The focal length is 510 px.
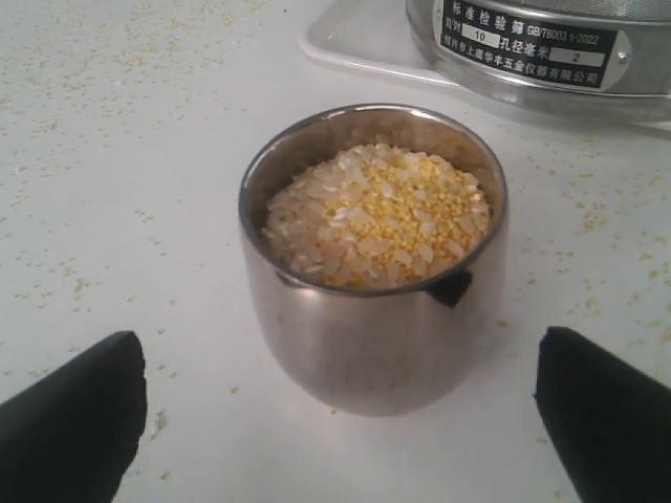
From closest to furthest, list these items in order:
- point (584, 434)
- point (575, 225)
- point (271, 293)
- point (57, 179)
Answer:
point (584, 434) → point (271, 293) → point (575, 225) → point (57, 179)

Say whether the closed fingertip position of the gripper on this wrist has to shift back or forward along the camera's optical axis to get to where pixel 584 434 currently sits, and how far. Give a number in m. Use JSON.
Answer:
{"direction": "back", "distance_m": 0.020}

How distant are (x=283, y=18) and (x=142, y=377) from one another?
28.3 cm

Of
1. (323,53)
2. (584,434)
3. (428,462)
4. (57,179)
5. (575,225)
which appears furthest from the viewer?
(323,53)

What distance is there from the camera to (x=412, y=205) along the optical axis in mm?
127

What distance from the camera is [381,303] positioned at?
0.351 feet

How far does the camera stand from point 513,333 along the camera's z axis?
0.593 ft

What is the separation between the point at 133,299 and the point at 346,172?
0.373ft

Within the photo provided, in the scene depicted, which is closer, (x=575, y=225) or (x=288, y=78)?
(x=575, y=225)

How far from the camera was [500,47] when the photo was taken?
220mm

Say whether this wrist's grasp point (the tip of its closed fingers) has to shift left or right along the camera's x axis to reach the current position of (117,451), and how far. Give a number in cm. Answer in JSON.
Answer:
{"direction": "left", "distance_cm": 4.6}

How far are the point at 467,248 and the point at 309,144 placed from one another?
56 mm

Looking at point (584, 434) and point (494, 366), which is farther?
point (494, 366)

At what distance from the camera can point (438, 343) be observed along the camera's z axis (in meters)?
0.12

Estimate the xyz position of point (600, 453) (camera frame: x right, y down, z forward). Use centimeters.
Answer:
(4.8, 4.1, 9.5)

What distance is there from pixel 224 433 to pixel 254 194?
0.08 metres

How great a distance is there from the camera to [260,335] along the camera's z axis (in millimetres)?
191

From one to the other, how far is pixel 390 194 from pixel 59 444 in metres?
0.09

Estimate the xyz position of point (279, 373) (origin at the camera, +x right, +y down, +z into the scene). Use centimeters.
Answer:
(-1.9, 5.1, 18.1)

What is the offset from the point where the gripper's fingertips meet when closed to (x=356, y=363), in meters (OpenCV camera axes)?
(0.004, 0.000, 0.003)

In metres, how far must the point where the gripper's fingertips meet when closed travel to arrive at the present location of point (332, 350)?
0.004

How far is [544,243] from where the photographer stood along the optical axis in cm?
20.4

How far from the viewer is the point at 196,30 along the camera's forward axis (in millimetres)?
340

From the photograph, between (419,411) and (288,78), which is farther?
(288,78)

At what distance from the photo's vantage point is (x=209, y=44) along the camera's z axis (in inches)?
12.90

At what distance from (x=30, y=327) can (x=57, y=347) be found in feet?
0.06

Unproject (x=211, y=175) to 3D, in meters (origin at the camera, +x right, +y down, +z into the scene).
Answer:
(-0.059, -0.025, 0.249)
